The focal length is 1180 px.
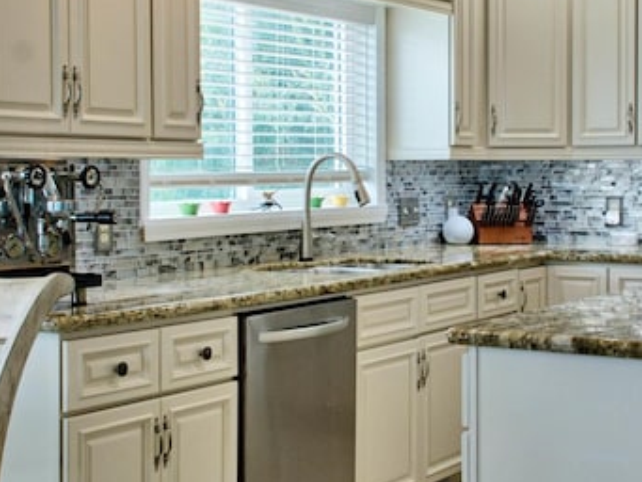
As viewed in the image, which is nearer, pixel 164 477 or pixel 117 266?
pixel 164 477

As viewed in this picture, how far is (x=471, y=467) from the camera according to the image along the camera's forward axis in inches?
104

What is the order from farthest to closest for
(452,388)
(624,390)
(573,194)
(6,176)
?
(573,194)
(452,388)
(6,176)
(624,390)

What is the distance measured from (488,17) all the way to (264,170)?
132 centimetres

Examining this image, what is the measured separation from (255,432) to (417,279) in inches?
39.2

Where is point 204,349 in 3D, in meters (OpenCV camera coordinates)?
(-0.31, 0.29, 3.19)

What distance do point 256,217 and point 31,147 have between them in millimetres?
1407

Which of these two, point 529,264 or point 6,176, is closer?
point 6,176

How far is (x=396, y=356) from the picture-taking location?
4035mm

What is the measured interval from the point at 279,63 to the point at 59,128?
159 cm

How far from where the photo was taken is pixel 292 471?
353 cm

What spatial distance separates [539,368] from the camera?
8.27 feet

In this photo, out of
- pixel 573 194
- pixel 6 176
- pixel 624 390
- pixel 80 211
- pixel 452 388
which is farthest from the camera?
pixel 573 194

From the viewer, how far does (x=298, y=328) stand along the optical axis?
3.51 m

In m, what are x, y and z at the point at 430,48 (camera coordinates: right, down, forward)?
(0.47, -0.83, 5.02)

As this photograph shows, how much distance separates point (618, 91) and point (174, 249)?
7.22 feet

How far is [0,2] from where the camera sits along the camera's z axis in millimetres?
2961

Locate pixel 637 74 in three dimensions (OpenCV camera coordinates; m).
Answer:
(1.37, -0.72, 5.03)

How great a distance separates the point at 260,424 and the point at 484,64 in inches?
92.3

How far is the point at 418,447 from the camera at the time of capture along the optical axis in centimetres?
419

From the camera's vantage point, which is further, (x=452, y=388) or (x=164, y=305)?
(x=452, y=388)

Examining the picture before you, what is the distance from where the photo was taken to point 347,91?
16.3ft

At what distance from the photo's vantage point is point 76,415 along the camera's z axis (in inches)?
112
